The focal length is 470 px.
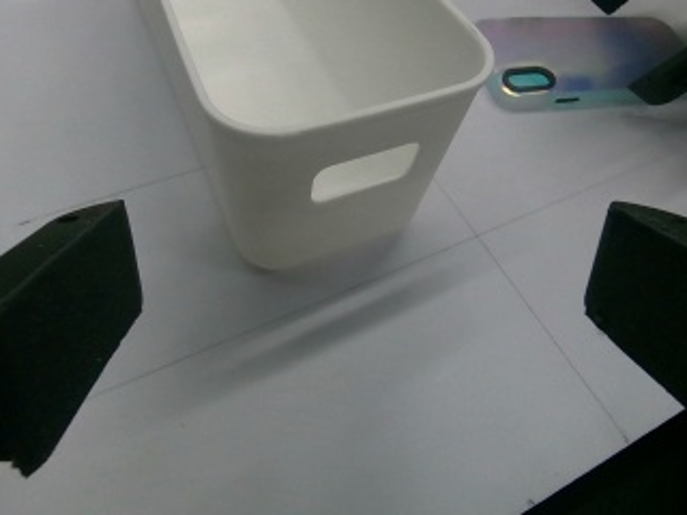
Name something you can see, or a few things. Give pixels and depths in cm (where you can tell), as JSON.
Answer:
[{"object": "bin", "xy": [329, 119]}, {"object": "case", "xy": [574, 69], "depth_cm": 29.7}]

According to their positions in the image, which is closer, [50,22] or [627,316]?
[627,316]

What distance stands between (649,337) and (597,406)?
0.138m

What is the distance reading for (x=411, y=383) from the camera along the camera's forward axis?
0.630 feet

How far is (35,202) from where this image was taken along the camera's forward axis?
0.709 feet

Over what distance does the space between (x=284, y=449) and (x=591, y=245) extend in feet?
0.585

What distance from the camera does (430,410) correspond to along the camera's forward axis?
187 mm

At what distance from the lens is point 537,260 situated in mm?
229

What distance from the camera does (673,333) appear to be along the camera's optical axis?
75mm

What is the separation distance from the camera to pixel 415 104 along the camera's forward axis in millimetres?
139

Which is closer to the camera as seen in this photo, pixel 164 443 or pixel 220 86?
pixel 164 443

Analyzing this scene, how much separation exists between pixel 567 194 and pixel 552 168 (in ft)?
0.060

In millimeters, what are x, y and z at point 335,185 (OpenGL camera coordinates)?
(-4, 37, -237)

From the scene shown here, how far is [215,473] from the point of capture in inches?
6.58

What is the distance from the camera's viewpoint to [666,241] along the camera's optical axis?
74 mm

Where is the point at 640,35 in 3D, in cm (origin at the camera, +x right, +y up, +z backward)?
(20.4, 15.3, -32.3)

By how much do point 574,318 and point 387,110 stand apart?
5.56 inches

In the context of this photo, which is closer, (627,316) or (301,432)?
(627,316)
